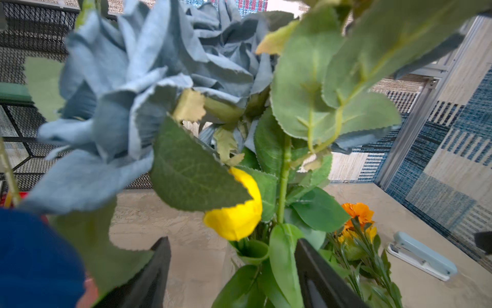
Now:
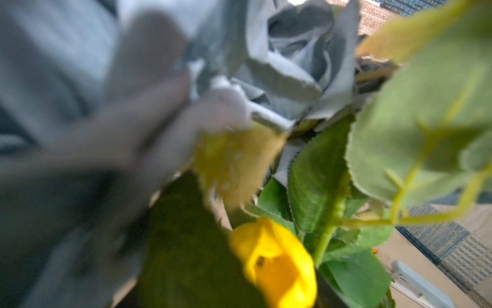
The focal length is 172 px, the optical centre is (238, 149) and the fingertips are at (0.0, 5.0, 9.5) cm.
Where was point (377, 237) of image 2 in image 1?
[322, 175]
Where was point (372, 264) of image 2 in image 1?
[333, 206]
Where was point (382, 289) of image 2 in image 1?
[340, 222]
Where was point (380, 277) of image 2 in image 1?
[339, 215]
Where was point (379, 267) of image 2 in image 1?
[339, 209]
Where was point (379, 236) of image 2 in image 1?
[323, 174]
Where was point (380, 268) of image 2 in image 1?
[340, 209]
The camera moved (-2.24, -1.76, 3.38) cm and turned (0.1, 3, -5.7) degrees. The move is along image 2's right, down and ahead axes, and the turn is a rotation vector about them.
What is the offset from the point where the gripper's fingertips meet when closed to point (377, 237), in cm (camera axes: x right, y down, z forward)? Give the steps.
Match in image 1: (322, 175)
Lens distortion: small
Corrected for the turn = (322, 175) rotated by (-0.1, -3, 5.7) degrees = (308, 182)
Shift in x = 308 - 377 = -69 px
Pixels from centre = 308 - 238 = 70 px
Depth = (focal length * move right - pixels from centre * move ahead) / shift = (172 * (-2.24) - 70 * 3.38) / (-69) = (-385.28 - 236.6) / (-69) = -621.88 / (-69) = 9.0 cm
Right of the camera ~ 7.3 cm
Down from the camera ~ 4.3 cm
From the fingertips = (right, down, depth) - fingertips = (7.3, 4.3, 9.0) - (0.0, 5.0, 9.5) = (7.3, -0.7, -0.5) cm
Between the fingers? no
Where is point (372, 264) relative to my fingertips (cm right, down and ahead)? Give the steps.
Match in image 1: (333, 206)
Lens distortion: small
Corrected for the turn = (333, 206) rotated by (-0.1, -3, 5.7) degrees = (316, 213)
Shift in x = 316 - 372 = -56 px
Pixels from centre = 316 - 238 = 78 px
Depth = (focal length * move right - pixels from centre * move ahead) / shift = (172 * (-2.24) - 78 * 3.38) / (-56) = (-385.28 - 263.64) / (-56) = -648.92 / (-56) = 11.6 cm
Right of the camera ~ 9.1 cm
Down from the camera ~ 7.3 cm
From the fingertips = (right, down, depth) - fingertips = (9.1, 7.3, 11.6) - (0.0, 5.0, 9.5) = (9.1, 2.3, 2.1) cm
Between the fingers? no
